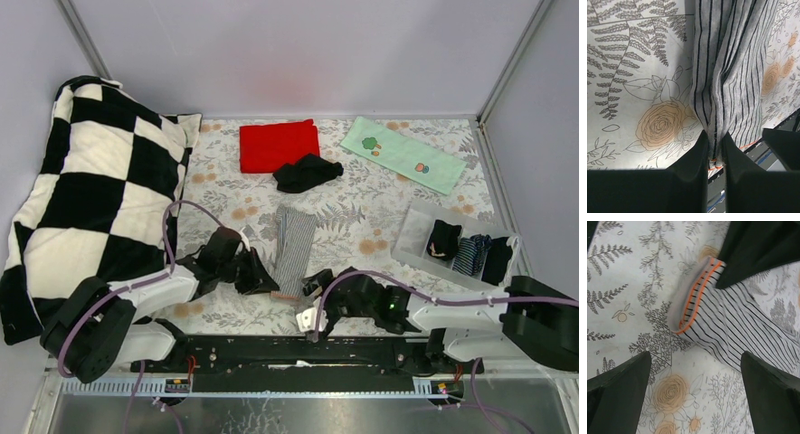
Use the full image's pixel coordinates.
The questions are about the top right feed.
The surface at [697, 12] vs the surface at [730, 129], which is nearer the lens?
The surface at [697, 12]

What's the camera's distance to the striped cloth at [730, 66]?
4.9 in

what is the distance from camera to the surface at [682, 111] minus the distance to the surface at [622, 142]
0.9 in

The surface at [691, 139] is less than 20 in from camera, true? (yes/no)
Yes

the surface at [655, 88] or the surface at [644, 15] nearer to camera
The surface at [644, 15]

